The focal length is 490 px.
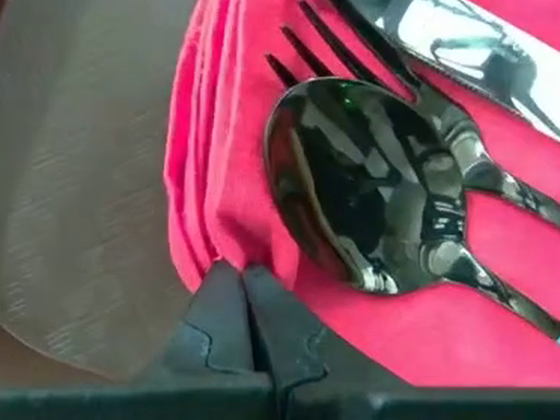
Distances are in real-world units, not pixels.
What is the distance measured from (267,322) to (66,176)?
74mm

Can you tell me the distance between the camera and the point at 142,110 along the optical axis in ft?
0.409

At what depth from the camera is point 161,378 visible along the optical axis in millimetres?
56

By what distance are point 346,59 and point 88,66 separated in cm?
6.7

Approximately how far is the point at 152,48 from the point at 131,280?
62 mm

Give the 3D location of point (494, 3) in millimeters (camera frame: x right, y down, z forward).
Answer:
(54, -53, 134)

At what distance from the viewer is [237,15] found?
0.384 ft

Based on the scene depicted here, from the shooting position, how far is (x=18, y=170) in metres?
0.119

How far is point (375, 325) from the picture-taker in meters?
0.130

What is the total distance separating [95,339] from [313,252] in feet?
0.205

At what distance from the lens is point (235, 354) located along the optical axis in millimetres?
65

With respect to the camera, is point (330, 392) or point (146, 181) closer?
point (330, 392)

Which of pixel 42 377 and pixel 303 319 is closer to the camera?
pixel 303 319

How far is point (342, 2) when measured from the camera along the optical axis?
124 mm

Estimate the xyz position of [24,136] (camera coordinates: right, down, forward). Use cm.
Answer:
(-6.7, -1.9, 11.9)

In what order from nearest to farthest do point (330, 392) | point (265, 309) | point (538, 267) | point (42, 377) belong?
point (330, 392), point (265, 309), point (42, 377), point (538, 267)

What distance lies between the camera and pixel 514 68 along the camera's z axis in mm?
134
